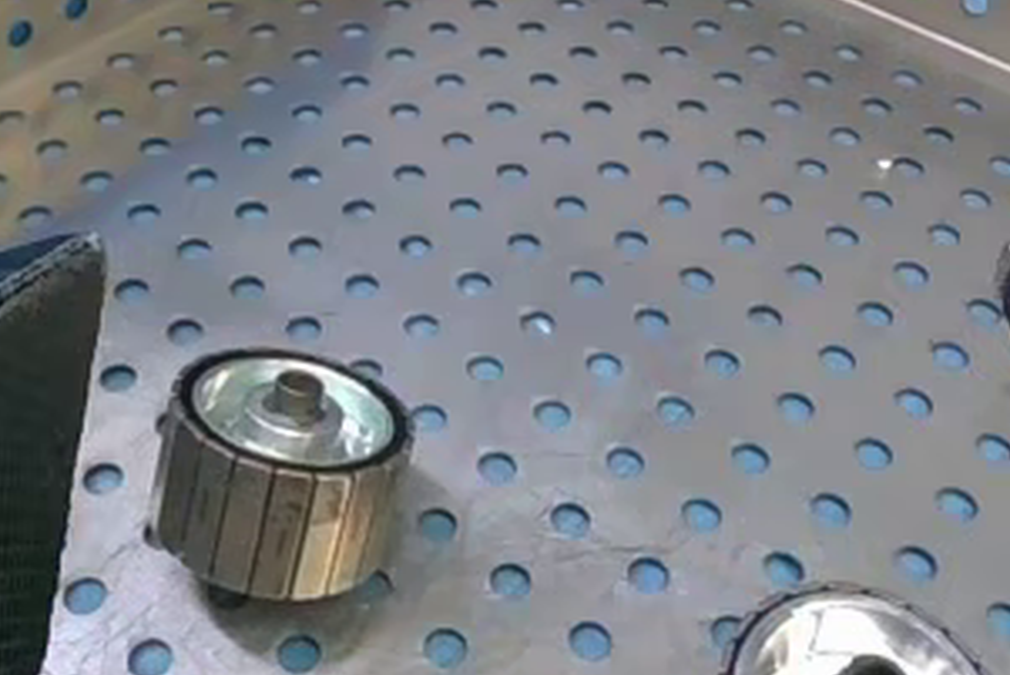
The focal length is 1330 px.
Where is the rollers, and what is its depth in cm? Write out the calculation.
Position in the image: (283, 468)
Edges: (159, 456), (393, 500)
Size in the image = sqrt((393 - 159)^2 + (500 - 456)^2) = 238 px
Real size ≈ 3.4 cm
Distance = focal length * real size / size in the image = 1330 * 3.4 / 238 = 19.0 cm
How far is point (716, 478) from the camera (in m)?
0.212
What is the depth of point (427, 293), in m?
0.242
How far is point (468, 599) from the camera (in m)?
0.195
